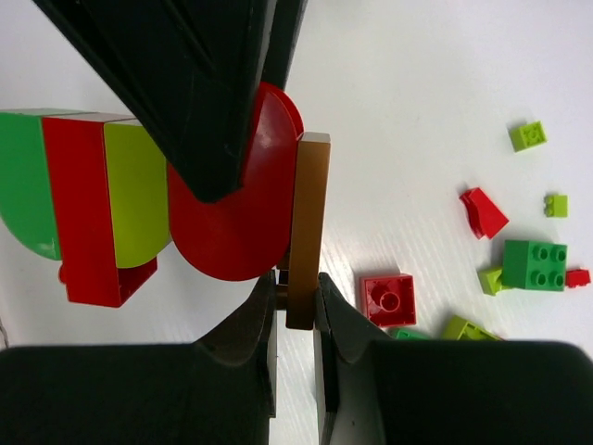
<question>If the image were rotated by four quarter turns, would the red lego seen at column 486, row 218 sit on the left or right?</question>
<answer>right</answer>
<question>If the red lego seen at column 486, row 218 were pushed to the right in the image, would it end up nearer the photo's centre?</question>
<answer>no</answer>
